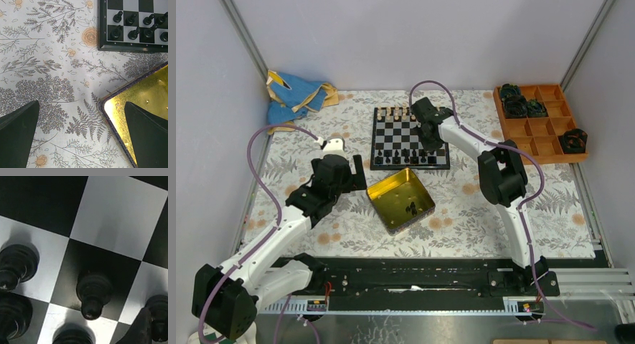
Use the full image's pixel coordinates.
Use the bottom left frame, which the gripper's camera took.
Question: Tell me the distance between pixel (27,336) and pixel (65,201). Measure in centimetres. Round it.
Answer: Roughly 7cm in a straight line.

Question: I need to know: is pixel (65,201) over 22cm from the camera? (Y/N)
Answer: N

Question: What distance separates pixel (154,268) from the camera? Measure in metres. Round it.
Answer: It's roughly 0.15m from the lens.

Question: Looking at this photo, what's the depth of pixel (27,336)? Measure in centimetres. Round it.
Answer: 17cm or so.

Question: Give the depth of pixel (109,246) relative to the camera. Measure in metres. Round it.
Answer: Depth: 0.15m.

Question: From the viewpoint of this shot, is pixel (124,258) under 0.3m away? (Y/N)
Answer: Y

